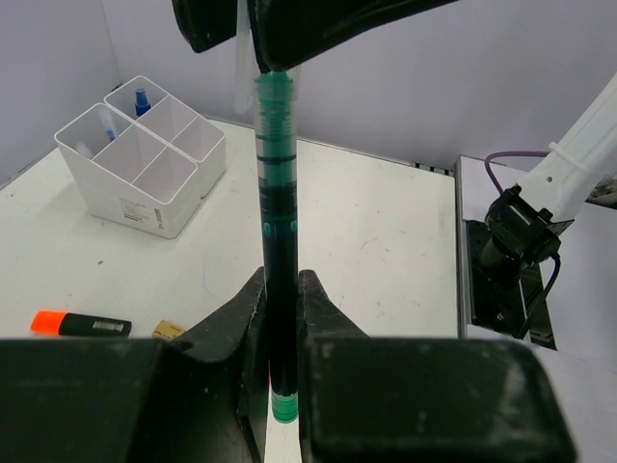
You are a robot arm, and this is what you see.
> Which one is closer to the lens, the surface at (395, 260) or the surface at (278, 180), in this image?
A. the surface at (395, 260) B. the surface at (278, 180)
B
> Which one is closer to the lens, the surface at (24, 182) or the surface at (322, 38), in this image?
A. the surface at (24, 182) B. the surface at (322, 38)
B
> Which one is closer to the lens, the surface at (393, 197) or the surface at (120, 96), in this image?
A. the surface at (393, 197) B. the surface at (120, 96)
B
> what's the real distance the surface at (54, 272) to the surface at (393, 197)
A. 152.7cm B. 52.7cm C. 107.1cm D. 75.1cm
B
